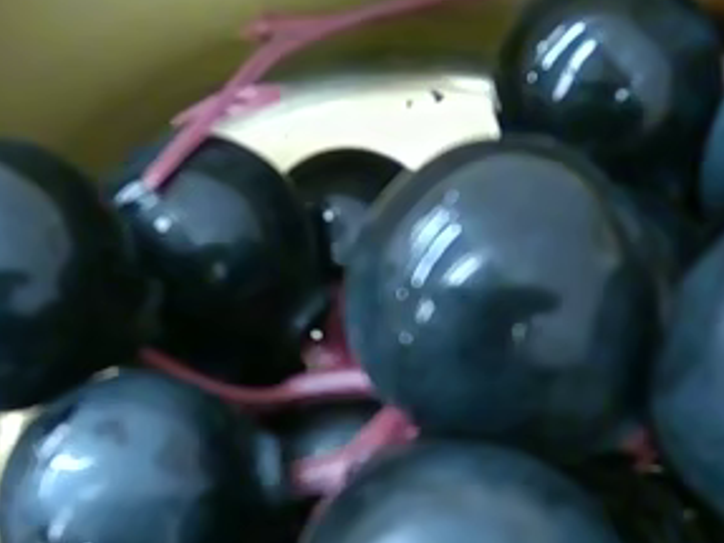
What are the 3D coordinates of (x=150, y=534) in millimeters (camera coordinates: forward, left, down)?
(78, 17, 21)

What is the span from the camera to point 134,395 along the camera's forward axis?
8.4cm

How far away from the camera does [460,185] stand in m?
0.08

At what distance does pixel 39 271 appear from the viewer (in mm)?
82

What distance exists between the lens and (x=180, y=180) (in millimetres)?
96

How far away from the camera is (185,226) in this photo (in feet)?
0.31

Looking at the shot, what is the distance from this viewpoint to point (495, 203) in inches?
3.03

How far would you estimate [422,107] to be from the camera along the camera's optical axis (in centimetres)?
15.1

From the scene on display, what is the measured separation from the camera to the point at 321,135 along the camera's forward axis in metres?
0.15

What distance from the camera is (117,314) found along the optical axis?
8.8cm
